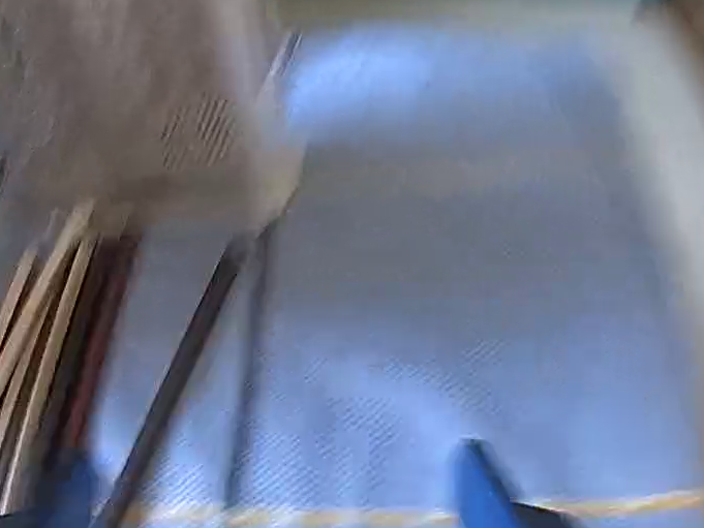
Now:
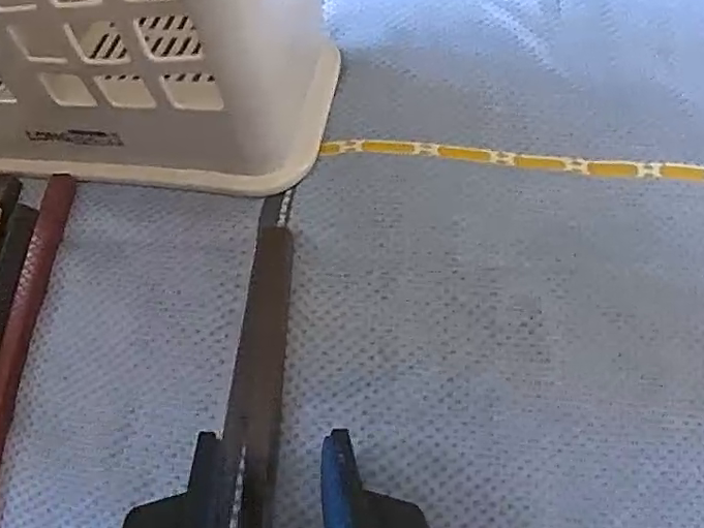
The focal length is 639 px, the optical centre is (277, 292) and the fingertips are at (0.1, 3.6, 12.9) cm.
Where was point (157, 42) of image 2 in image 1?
[198, 126]
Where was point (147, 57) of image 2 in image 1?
[193, 135]
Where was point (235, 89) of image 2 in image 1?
[242, 151]
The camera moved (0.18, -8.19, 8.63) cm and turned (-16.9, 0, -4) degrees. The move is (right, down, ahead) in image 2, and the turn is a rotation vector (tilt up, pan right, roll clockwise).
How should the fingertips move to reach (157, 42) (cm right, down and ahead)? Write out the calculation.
Same point in image 1: (198, 126)
Lens distortion: significant, but it mostly cancels in the depth
Without the rotation = (198, 126) rotated by (16.9, 0, 4) degrees = (208, -105)
Shift in y = -105 - 42 = -147 px
Pixels from centre = -105 - 292 = -397 px
Depth = (focal length * move down - pixels from centre * move ahead) / shift = (639 * (-8.19) - (-397) * 8.63) / (-147) = (-5233.41 - (-3426.11)) / (-147) = -1807.3 / (-147) = 12.3 cm
Right of the camera ~ -2.5 cm
Down from the camera ~ -5.1 cm
Offset = (right, down, depth) - fingertips = (-2.5, -5.1, 12.3) - (0.1, 3.6, 12.9) = (-2.6, -8.7, -0.6) cm
Between the fingers? no
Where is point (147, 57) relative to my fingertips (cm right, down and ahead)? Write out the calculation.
Same point in image 1: (193, 135)
Lens distortion: significant, but it mostly cancels in the depth
Without the rotation = (193, 135) rotated by (16.9, 0, 4) degrees = (202, -94)
Shift in y = -94 - 57 = -151 px
Pixels from centre = -94 - 292 = -386 px
Depth = (focal length * move down - pixels from centre * move ahead) / shift = (639 * (-8.19) - (-386) * 8.63) / (-151) = (-5233.41 - (-3331.18)) / (-151) = -1902.23 / (-151) = 12.6 cm
Right of the camera ~ -2.7 cm
Down from the camera ~ -4.9 cm
Offset = (right, down, depth) - fingertips = (-2.7, -4.9, 12.6) - (0.1, 3.6, 12.9) = (-2.8, -8.5, -0.3) cm
Between the fingers? no
